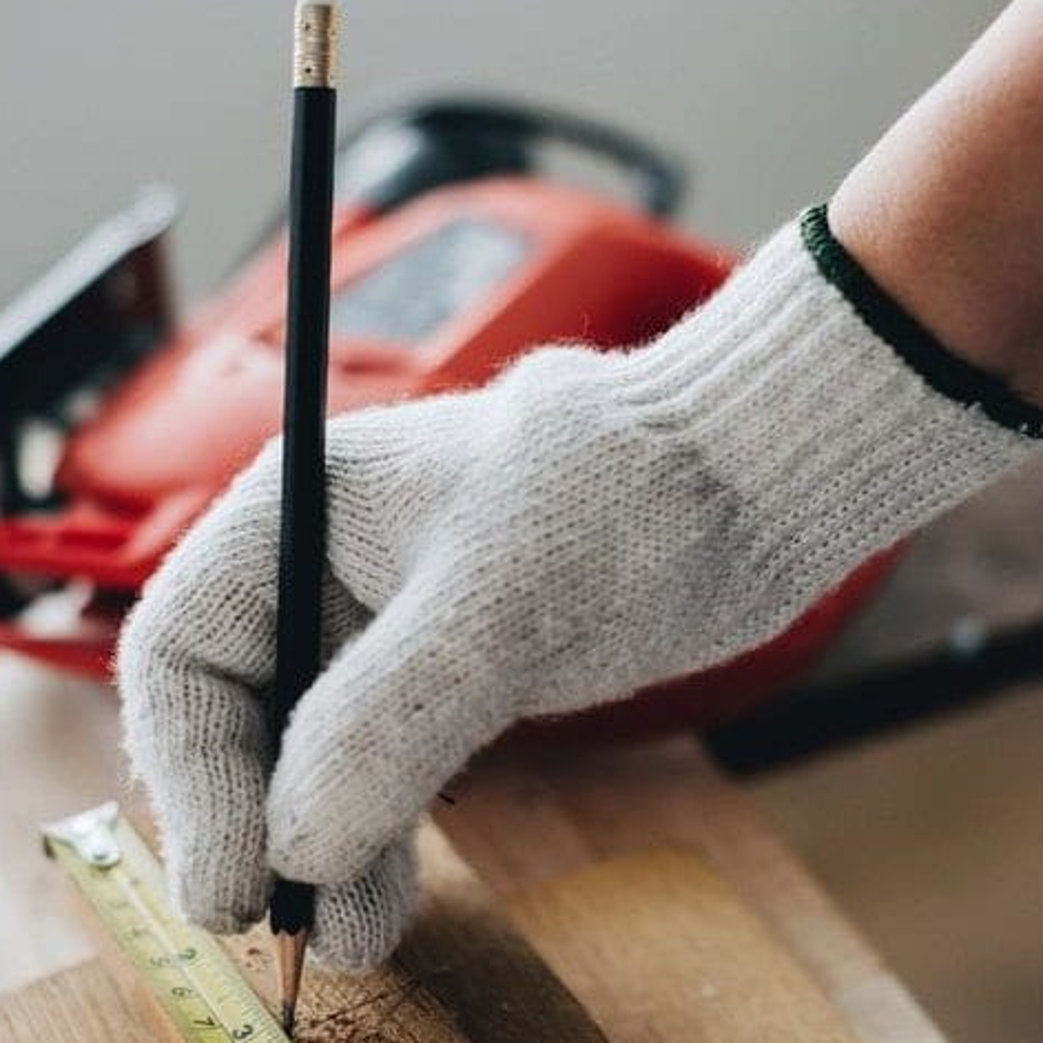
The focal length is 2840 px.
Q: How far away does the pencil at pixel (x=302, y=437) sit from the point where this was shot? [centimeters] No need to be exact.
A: 51 cm, roughly.
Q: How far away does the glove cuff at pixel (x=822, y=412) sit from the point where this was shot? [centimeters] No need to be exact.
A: 52 cm, roughly.
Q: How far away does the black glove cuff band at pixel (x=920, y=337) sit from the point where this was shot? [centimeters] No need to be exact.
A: 52 cm, roughly.
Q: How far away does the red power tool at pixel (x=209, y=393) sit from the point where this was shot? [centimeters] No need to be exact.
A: 64 cm, roughly.
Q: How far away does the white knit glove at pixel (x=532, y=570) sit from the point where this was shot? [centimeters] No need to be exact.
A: 52 cm, roughly.
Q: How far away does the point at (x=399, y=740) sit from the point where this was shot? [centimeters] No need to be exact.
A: 51 cm, roughly.
